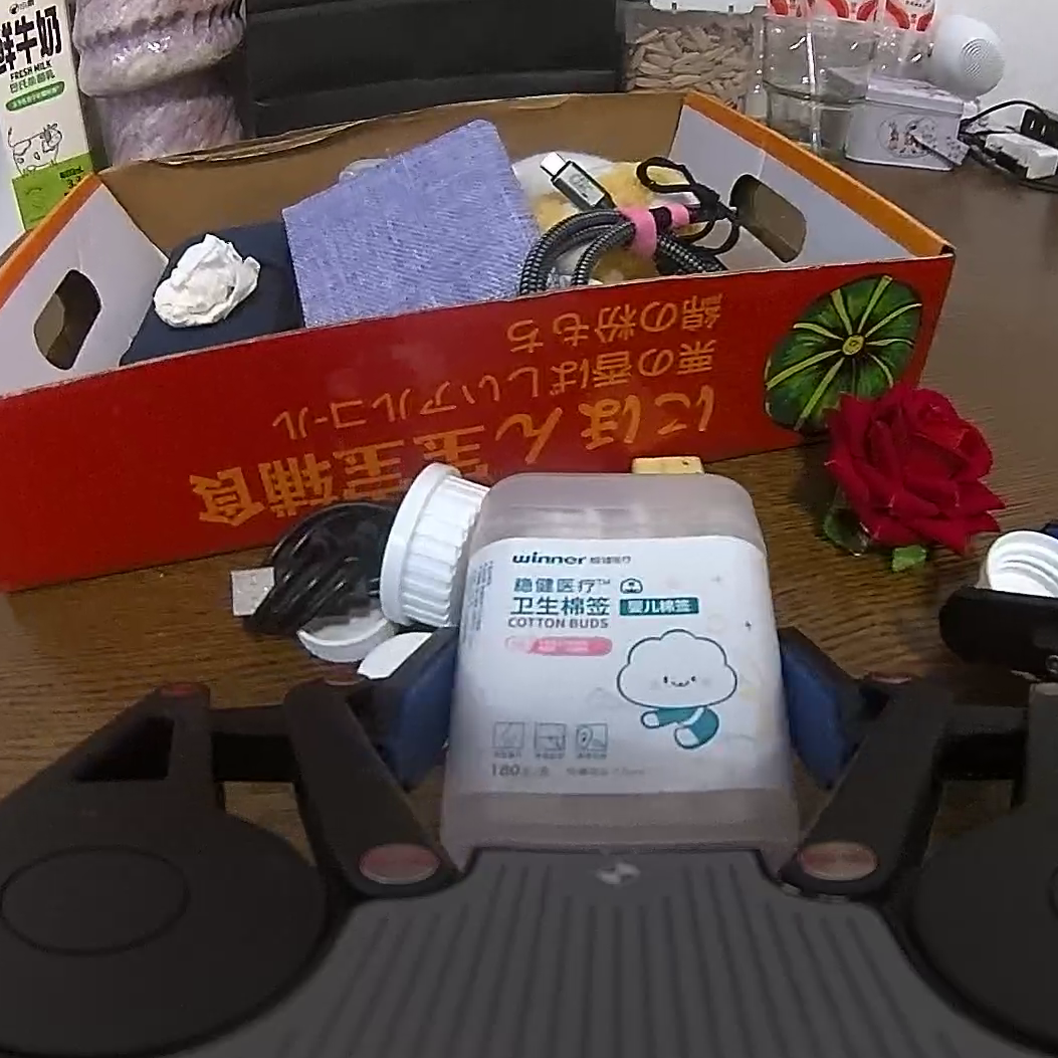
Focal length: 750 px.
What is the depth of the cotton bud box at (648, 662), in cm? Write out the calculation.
Real size ~ 5.8 cm
Endpoints: (456, 669), (780, 658)
Apparent size = sqrt((780 - 456)**2 + (669 - 658)**2) = 324 px
Distance = focal length * real size / apparent size = 750 * 5.8 / 324 = 13.4 cm
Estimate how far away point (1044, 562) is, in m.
0.175
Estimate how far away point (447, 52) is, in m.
0.449
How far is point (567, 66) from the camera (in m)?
0.471
